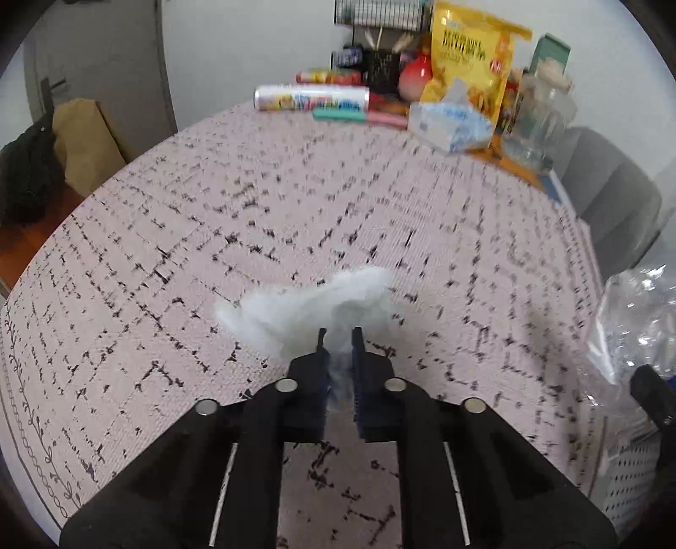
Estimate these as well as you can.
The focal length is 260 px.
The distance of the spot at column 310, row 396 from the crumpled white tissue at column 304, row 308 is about 8.7 cm.
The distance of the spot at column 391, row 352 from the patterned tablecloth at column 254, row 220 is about 15.3 cm.
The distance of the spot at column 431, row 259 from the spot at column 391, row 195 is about 8.4 cm.
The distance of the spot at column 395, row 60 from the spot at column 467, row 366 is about 70.8 cm.
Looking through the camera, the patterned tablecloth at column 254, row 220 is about 21.2 cm away.
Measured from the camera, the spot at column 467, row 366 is 14.4 cm away.
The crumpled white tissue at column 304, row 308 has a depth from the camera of 16.1 cm.
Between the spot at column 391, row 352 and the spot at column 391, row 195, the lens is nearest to the spot at column 391, row 352.
